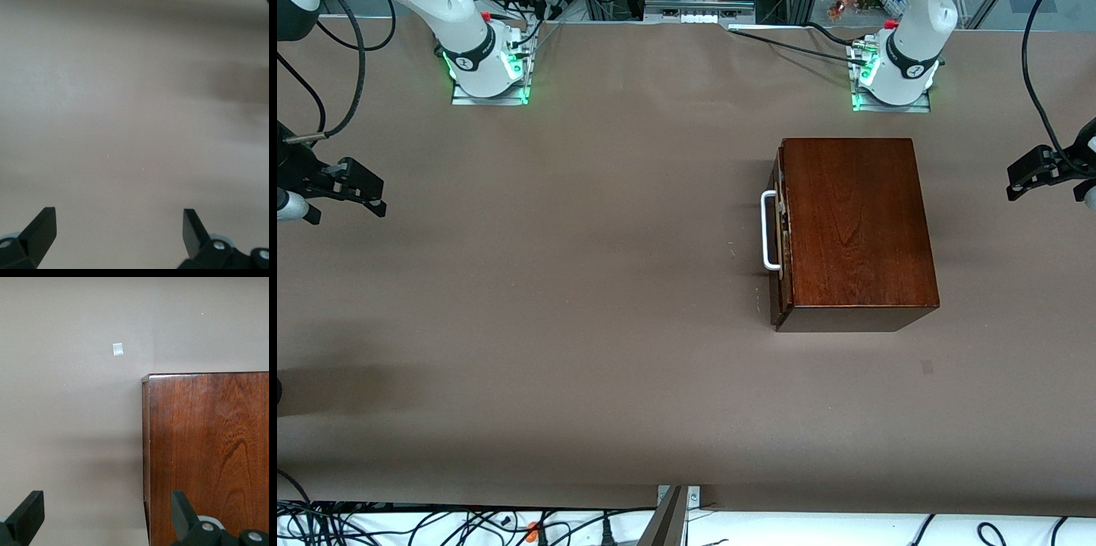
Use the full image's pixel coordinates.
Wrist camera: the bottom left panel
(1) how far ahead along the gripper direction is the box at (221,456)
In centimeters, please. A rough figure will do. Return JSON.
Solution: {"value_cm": 20}
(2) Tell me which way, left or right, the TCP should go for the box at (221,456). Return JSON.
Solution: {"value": "right"}
